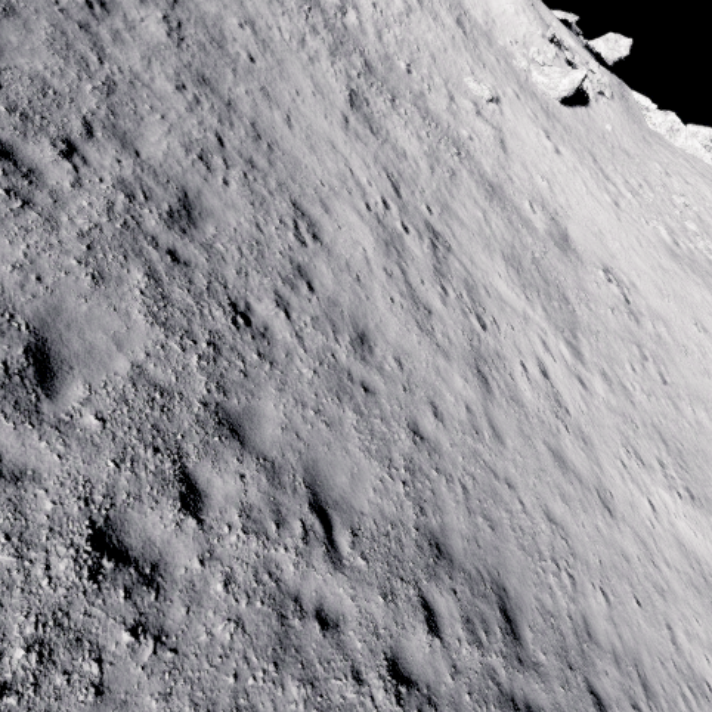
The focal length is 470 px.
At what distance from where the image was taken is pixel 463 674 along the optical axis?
23.4ft

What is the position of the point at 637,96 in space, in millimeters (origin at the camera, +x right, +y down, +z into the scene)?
(40842, -37755, 67041)

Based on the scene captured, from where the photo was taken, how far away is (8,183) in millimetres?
6482

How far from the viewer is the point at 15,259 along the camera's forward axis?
600 centimetres

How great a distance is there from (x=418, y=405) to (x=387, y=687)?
5.04 meters

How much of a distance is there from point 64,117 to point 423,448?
28.3ft

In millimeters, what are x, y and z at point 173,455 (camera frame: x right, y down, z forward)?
(-2296, 1241, 6013)

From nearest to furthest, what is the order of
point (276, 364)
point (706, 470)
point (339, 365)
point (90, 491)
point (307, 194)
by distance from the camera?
1. point (90, 491)
2. point (276, 364)
3. point (339, 365)
4. point (307, 194)
5. point (706, 470)

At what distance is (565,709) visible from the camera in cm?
809

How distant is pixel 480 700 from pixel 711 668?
27.5 ft

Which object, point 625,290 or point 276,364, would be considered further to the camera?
point 625,290

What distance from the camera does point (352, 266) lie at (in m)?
11.2

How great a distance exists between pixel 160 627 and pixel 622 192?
33.0 metres

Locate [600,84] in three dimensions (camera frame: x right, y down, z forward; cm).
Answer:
(1931, -2148, 3647)

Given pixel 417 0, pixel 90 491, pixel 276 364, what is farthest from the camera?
pixel 417 0

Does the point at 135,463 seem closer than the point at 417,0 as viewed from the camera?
Yes

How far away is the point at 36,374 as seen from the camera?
5459 mm

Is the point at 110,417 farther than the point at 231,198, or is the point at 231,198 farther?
the point at 231,198

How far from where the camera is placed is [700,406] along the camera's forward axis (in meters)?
18.8

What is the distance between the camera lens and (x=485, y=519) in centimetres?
941

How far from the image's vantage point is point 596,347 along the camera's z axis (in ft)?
56.6

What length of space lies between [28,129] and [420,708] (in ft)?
33.0

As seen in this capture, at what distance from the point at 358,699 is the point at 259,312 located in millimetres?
5792
